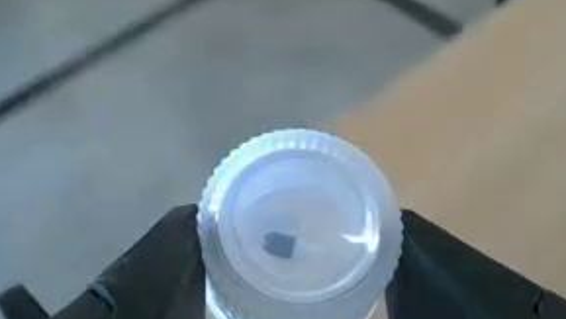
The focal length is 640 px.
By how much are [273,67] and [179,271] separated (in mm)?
1675

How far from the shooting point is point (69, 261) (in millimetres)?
1413

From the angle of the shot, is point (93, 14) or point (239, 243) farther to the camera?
point (93, 14)

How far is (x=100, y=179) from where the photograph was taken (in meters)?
1.551

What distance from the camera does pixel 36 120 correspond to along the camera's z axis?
1697mm

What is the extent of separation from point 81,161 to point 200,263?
1.587 metres

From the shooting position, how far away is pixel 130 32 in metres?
1.889

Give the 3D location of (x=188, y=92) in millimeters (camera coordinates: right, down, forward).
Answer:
(-257, -181, 1707)

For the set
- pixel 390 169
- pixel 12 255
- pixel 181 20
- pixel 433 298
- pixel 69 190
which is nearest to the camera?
pixel 433 298

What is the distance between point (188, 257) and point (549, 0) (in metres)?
0.313

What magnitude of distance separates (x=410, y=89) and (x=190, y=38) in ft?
5.260

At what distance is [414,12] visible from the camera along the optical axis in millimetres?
1809

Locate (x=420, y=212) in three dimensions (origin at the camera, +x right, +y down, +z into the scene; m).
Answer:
(0.057, 0.022, 0.269)

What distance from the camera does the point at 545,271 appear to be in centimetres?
24.8

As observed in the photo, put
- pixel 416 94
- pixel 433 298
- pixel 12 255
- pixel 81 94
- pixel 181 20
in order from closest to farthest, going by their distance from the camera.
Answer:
1. pixel 433 298
2. pixel 416 94
3. pixel 12 255
4. pixel 81 94
5. pixel 181 20

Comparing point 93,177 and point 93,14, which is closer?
point 93,177

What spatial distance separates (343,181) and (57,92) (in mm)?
1791

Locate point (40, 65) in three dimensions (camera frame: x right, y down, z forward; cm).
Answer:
(-72.0, -27.8, 182.8)

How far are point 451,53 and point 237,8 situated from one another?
1.651 m

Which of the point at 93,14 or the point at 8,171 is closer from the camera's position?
the point at 8,171

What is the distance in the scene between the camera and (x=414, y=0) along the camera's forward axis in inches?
72.73

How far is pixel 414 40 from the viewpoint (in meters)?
1.740

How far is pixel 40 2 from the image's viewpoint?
2.023 metres
